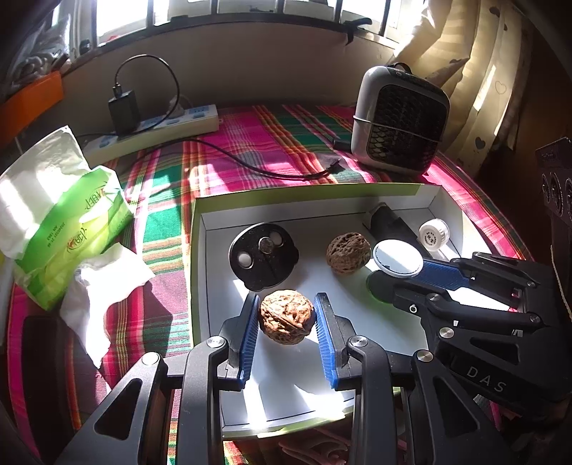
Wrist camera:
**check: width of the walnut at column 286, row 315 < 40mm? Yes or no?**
Yes

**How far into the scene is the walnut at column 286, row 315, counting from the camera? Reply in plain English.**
It's about 103mm away.

